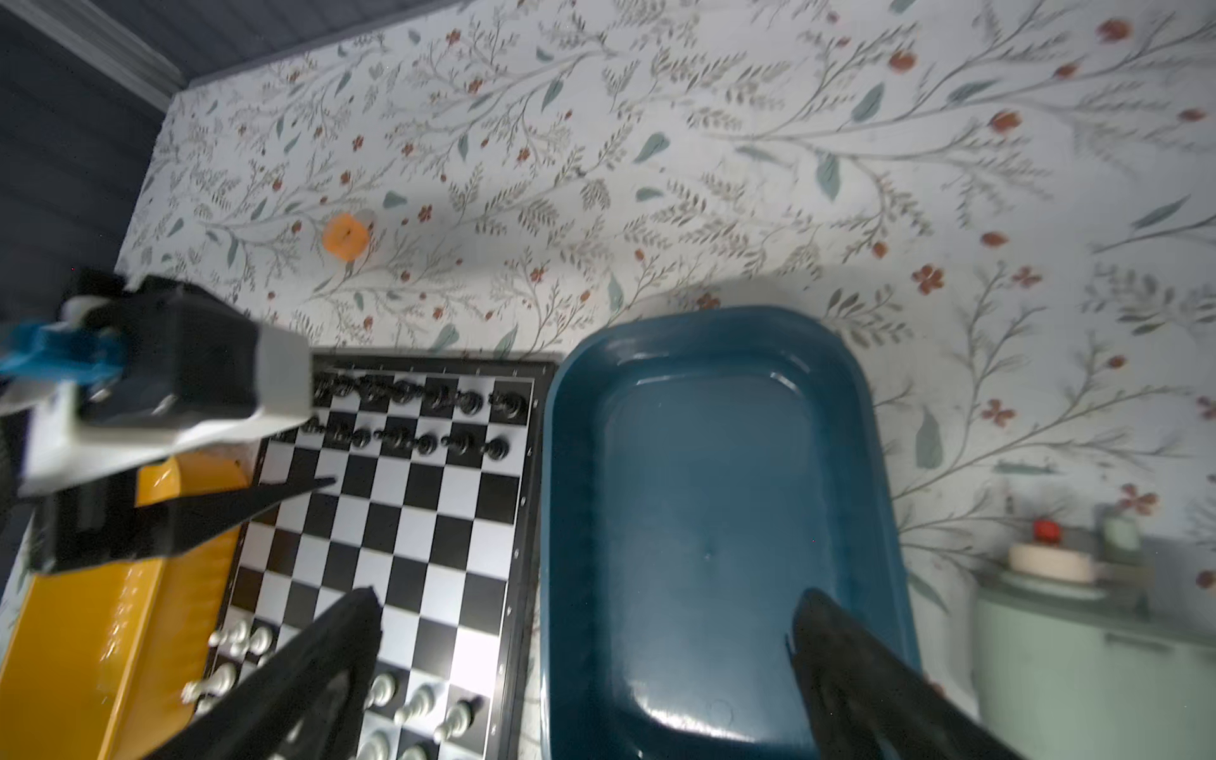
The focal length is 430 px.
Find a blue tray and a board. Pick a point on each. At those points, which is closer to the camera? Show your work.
Blue tray: at (715, 502), depth ≈ 26.2 cm
Board: at (420, 526), depth ≈ 31.2 cm
Depths: 26.2 < 31.2
Closer: blue tray
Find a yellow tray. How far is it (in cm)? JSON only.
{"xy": [107, 650], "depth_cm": 40.2}
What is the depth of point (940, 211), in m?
0.262
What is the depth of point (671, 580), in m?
0.261
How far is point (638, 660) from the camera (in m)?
0.257
